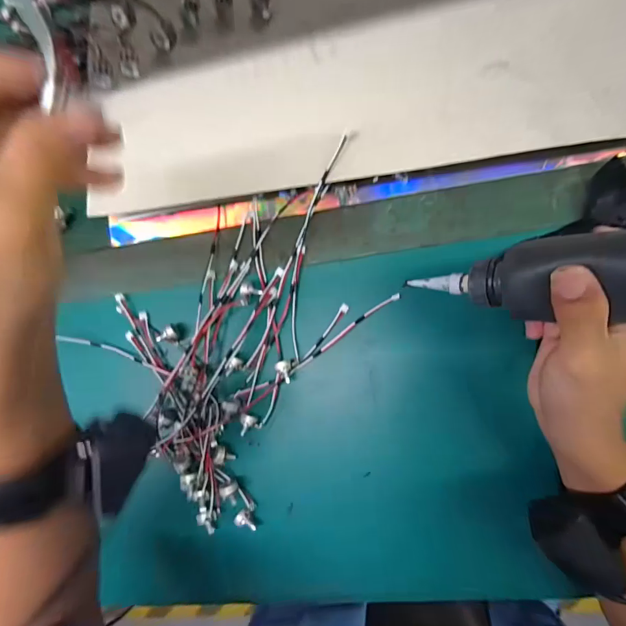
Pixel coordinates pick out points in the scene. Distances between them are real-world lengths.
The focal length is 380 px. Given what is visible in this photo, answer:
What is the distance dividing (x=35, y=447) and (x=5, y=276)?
9.8 centimetres

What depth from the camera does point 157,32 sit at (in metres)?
0.36

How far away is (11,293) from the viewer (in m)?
0.16

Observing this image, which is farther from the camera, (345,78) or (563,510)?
(345,78)

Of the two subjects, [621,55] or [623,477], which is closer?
[623,477]

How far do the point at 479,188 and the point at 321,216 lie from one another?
14.1 centimetres

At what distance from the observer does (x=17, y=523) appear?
20.7cm

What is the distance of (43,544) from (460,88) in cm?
42.2

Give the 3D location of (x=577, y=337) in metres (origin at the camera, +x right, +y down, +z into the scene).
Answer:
(0.140, 0.014, 0.191)

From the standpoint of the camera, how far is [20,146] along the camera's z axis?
155 mm

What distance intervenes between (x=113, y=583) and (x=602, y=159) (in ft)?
1.75

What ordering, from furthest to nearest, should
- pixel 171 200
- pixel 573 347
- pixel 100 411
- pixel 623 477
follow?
1. pixel 100 411
2. pixel 171 200
3. pixel 623 477
4. pixel 573 347

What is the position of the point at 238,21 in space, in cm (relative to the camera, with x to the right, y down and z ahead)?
(-6.4, -25.6, 35.3)

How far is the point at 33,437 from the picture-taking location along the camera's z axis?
19.8 centimetres

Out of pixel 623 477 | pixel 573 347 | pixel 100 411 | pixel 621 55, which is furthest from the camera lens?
pixel 100 411

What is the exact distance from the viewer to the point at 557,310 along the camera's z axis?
0.638 feet

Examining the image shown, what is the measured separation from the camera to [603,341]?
0.626 ft

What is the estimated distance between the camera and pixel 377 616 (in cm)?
38.0

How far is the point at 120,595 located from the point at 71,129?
0.35 m

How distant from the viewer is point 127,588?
0.32 metres

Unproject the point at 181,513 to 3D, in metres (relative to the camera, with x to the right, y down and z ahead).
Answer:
(-0.128, 0.198, 0.366)

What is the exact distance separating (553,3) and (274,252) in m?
0.29

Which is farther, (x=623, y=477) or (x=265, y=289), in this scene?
(x=265, y=289)
